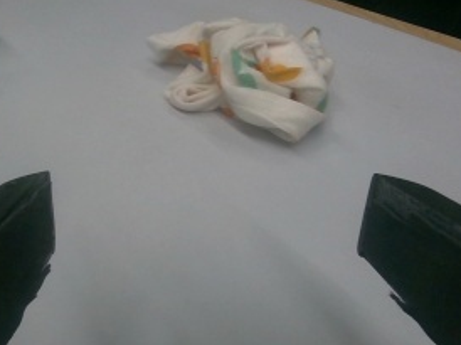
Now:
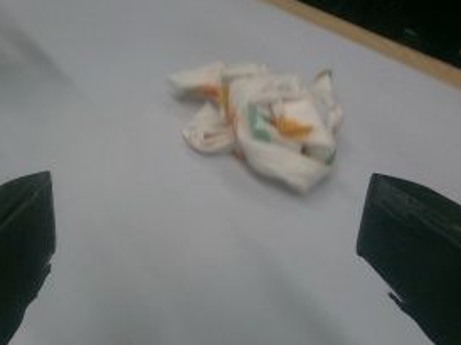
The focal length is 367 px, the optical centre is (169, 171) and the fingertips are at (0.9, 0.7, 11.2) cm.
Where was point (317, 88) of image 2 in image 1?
[305, 42]
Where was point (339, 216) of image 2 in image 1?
[335, 165]
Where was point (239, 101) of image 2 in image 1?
[221, 49]
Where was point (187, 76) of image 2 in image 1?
[166, 37]
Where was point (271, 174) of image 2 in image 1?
[260, 122]
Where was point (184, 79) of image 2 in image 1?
[163, 40]
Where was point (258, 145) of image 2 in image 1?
[244, 91]
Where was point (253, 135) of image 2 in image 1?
[237, 81]
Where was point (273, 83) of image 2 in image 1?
[257, 30]
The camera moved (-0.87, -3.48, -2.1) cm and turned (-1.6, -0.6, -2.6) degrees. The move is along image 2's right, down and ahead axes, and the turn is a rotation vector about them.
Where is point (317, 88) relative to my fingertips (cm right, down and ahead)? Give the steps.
In image 1: (305, 42)
Lens distortion: small
Corrected for the turn = (305, 42) rotated by (1.6, 0.6, 2.6) degrees = (317, 36)
Shift in y = 36 − 88 = -52 px
Pixels from centre = 36 − 171 = -135 px
Depth = (focal length × move down − pixels from centre × move ahead) / shift = (367 × (-3.48) − (-135) × (-2.1)) / (-52) = (-1277.16 − 283.5) / (-52) = -1560.66 / (-52) = 30.0 cm
Right of the camera = (x − centre x) × depth / focal length = (317 − 169) × 30.0 / 367 = 12.1 cm
Down from the camera = (y − centre y) × depth / focal length = (88 − 171) × 30.0 / 367 = -6.8 cm
Offset = (right, down, depth) − fingertips = (12.1, -6.8, 30.0) − (0.9, 0.7, 11.2) = (11.2, -7.5, 18.8) cm
Would closing now pinch that exact spot? no
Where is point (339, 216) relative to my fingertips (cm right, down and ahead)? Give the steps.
In image 1: (335, 165)
Lens distortion: small
Corrected for the turn = (335, 165) rotated by (1.6, 0.6, 2.6) degrees = (340, 162)
Shift in y = 162 − 216 = -54 px
Pixels from centre = 162 − 171 = -9 px
Depth = (focal length × move down − pixels from centre × move ahead) / shift = (367 × (-3.48) − (-9) × (-2.1)) / (-54) = (-1277.16 − 18.9) / (-54) = -1296.06 / (-54) = 24.0 cm
Right of the camera = (x − centre x) × depth / focal length = (339 − 169) × 24.0 / 367 = 11.1 cm
Down from the camera = (y − centre y) × depth / focal length = (216 − 171) × 24.0 / 367 = 2.9 cm
Offset = (right, down, depth) − fingertips = (11.1, 2.9, 24.0) − (0.9, 0.7, 11.2) = (10.2, 2.2, 12.8) cm
Would closing now pinch that exact spot? no
